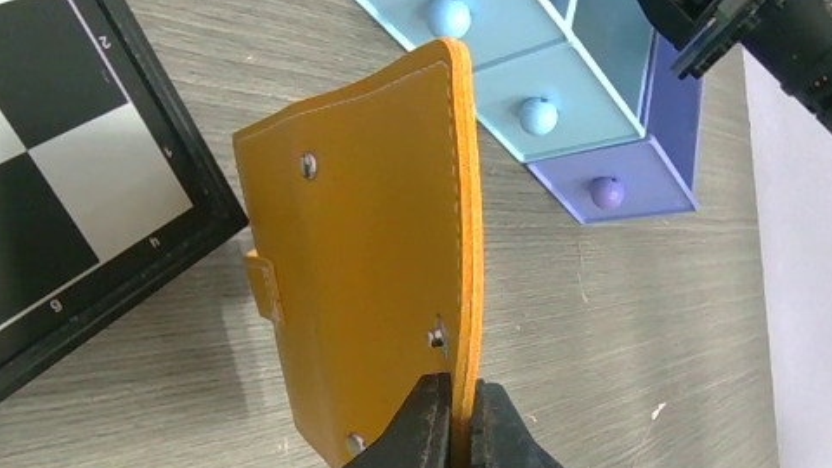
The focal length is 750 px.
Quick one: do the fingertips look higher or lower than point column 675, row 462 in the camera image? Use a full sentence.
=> The fingertips are higher in the camera image.
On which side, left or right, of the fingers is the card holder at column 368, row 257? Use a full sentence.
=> For alignment with the card holder at column 368, row 257, the direction of travel is left.
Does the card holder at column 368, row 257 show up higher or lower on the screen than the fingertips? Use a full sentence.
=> The card holder at column 368, row 257 is higher in the photo.
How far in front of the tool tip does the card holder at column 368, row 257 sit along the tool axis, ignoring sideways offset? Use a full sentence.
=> To be level with the card holder at column 368, row 257, the gripper must still advance 0.022 metres.
